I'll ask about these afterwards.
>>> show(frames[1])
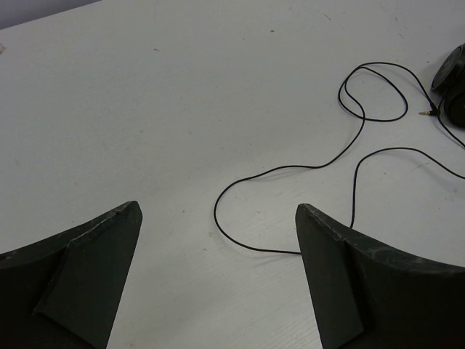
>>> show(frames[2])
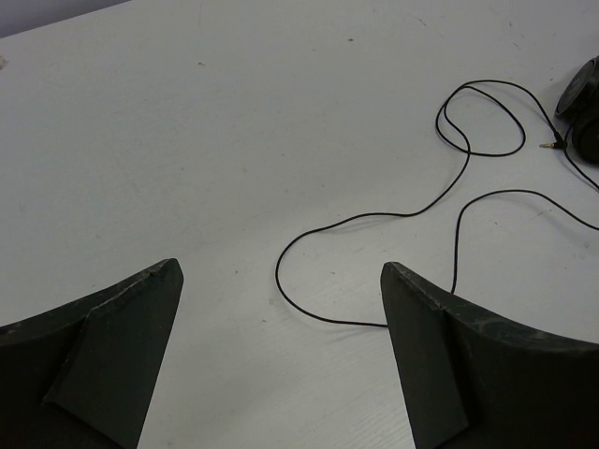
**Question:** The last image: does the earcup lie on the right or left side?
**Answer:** right

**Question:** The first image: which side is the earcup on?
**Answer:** right

